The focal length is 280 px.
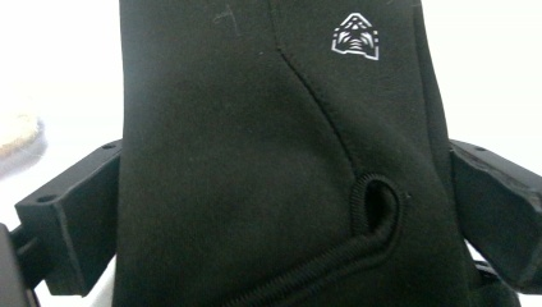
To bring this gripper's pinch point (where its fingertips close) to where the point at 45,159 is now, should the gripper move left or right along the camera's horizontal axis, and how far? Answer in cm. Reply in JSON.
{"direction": "left", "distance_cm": 9.0}

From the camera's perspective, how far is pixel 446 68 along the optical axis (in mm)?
113

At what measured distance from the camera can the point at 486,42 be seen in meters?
0.118

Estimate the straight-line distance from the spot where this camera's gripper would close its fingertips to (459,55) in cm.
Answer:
8.1

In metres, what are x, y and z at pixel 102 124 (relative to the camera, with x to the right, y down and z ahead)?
(-0.062, -0.011, 0.101)

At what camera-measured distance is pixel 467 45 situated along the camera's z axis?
0.383 ft

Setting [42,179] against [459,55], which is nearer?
[42,179]

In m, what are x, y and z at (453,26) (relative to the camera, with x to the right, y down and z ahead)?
(0.079, -0.055, 0.119)

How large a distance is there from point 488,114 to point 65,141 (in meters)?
0.161

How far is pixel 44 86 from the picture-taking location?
104mm

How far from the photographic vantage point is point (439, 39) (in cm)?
11.7

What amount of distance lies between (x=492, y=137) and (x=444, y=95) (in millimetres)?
24

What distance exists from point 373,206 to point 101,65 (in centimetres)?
11.0

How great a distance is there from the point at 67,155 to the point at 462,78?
0.506 feet

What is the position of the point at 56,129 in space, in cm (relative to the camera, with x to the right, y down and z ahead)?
(-7.8, -0.9, 10.0)

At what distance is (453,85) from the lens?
0.366 ft

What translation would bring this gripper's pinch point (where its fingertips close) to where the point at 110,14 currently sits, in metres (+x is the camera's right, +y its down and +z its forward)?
(-0.076, -0.059, 0.002)

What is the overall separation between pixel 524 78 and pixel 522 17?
0.031m

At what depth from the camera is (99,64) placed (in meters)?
0.108

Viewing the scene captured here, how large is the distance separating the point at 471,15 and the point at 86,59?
0.163 metres

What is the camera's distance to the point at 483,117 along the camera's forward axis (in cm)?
10.9

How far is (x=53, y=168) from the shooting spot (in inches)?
3.79
